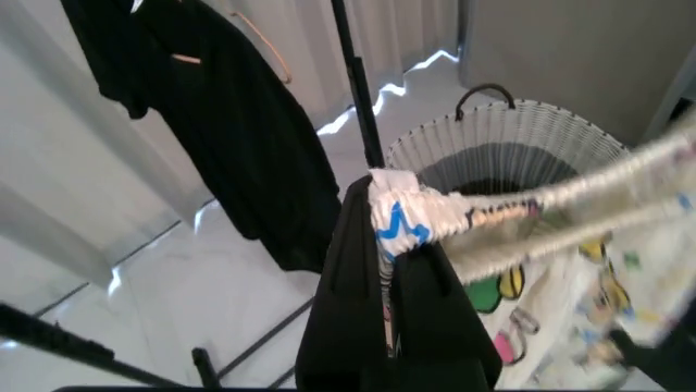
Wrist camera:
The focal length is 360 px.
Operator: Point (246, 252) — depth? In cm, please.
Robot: 137cm
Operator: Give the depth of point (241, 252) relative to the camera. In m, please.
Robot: 1.37m
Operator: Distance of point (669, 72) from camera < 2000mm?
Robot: yes
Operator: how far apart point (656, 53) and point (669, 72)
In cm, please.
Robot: 7cm
